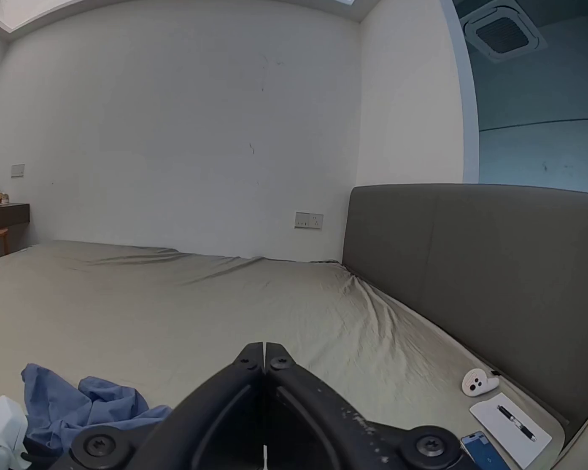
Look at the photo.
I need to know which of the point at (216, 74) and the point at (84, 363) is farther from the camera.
The point at (216, 74)
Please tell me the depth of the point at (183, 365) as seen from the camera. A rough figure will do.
~43cm
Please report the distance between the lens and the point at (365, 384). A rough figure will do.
~45cm
